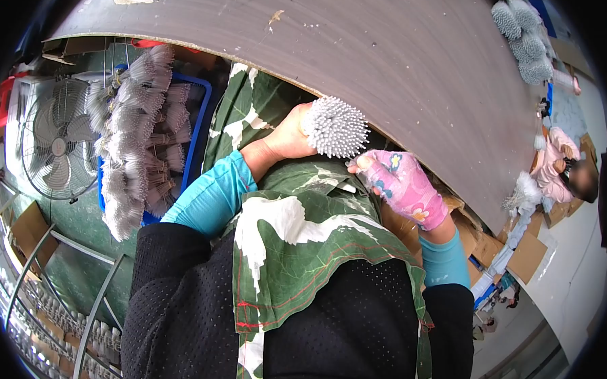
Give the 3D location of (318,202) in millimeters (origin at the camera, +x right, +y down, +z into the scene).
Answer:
(17, 15, 250)

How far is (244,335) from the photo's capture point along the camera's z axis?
11.8 cm

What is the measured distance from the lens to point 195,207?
0.256 meters

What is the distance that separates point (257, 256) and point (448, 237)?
9.43 inches

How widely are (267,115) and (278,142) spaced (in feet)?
0.203

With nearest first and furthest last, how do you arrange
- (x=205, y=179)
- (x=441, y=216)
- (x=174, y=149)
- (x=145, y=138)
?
(x=441, y=216) < (x=205, y=179) < (x=145, y=138) < (x=174, y=149)

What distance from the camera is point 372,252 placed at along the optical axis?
14.4 centimetres

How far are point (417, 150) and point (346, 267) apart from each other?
240 mm

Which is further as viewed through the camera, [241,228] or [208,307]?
[241,228]

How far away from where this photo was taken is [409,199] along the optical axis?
218mm

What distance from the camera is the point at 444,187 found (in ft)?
1.579

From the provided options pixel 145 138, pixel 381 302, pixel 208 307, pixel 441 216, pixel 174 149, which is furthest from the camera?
pixel 174 149

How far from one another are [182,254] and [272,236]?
11.3cm

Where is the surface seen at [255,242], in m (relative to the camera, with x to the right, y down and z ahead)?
(-0.040, 0.044, 0.168)

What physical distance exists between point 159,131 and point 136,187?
0.710 ft

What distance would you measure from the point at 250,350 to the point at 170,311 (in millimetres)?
76

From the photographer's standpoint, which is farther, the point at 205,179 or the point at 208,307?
the point at 205,179

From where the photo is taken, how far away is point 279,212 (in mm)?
192

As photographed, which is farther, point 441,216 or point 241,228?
point 441,216

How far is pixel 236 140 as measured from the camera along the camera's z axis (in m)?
0.310

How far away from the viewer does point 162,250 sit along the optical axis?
192mm

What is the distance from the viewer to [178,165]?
24.33 inches

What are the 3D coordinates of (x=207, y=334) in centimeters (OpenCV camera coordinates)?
(-7.2, 10.9, 11.5)
